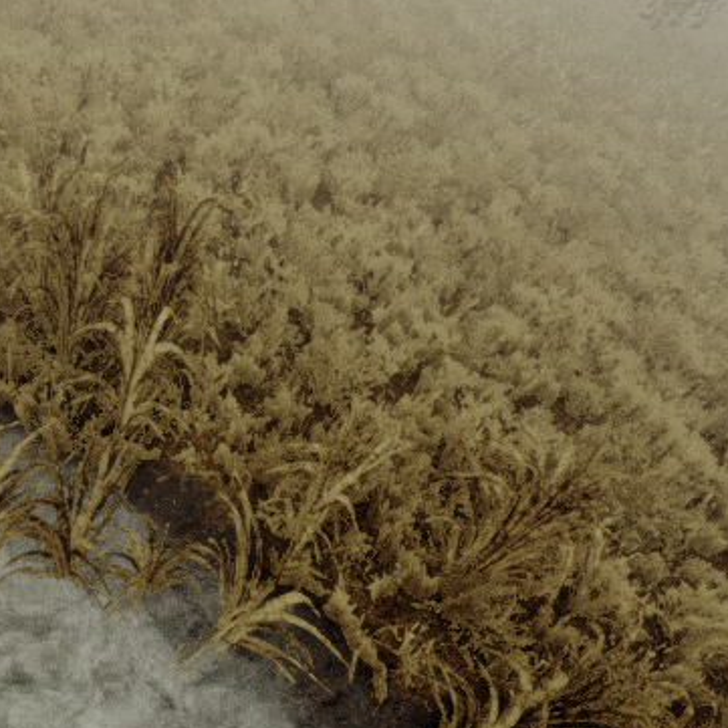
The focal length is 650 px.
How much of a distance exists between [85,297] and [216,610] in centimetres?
211

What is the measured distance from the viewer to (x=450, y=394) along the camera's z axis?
5603 mm

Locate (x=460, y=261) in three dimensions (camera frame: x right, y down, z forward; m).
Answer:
(1.08, -1.22, 7.60)

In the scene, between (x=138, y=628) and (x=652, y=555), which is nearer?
(x=138, y=628)

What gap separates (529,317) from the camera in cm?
687

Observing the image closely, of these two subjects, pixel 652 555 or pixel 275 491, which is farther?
pixel 652 555

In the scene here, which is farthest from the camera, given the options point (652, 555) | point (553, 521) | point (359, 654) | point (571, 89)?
point (571, 89)

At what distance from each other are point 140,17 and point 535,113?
622 centimetres

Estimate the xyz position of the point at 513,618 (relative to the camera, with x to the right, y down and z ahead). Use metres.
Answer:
(1.00, 1.74, 4.85)

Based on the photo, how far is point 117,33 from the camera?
7356 mm

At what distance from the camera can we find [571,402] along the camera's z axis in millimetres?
6486

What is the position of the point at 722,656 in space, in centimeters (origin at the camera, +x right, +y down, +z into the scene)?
(247, 202, 513)

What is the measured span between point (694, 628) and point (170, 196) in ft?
14.8

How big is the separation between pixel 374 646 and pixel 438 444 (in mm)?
1764

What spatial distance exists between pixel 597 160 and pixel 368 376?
20.1ft

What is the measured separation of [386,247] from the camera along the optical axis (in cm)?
700

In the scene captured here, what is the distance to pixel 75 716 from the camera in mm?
3532

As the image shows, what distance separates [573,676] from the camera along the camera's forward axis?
3.36 metres

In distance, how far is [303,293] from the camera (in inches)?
210

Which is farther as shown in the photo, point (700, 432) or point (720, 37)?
point (720, 37)

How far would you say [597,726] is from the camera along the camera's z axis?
319cm

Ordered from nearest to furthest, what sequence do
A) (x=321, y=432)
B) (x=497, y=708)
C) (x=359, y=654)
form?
(x=497, y=708) < (x=359, y=654) < (x=321, y=432)

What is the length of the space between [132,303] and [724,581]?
4831 millimetres
